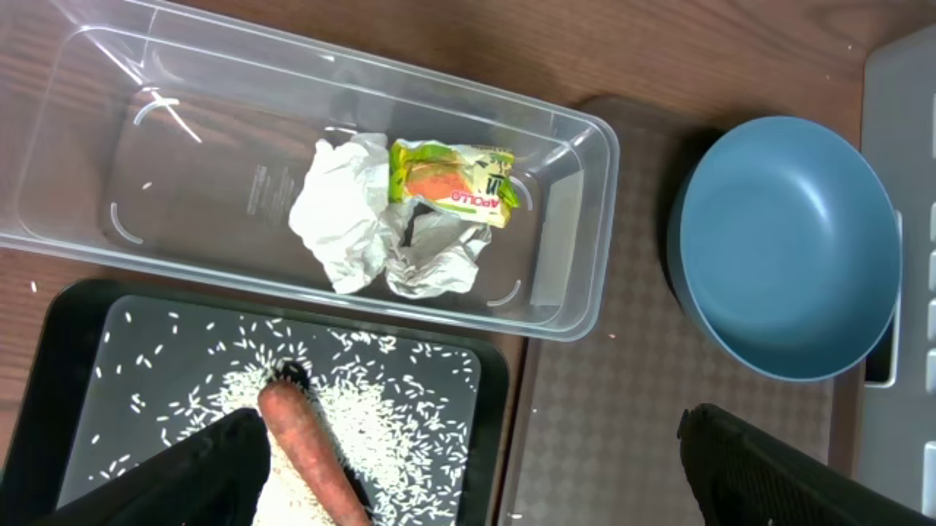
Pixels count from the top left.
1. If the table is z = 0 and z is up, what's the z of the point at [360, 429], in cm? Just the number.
0.0
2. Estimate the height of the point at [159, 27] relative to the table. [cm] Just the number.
8.0
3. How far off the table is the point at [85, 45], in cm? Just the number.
6.0
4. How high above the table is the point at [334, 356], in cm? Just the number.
0.0
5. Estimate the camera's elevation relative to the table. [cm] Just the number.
34.4
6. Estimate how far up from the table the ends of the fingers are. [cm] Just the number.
24.7
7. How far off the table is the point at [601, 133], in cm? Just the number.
9.8
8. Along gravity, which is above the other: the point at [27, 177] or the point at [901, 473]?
point at [27, 177]
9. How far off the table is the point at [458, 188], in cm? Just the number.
5.3
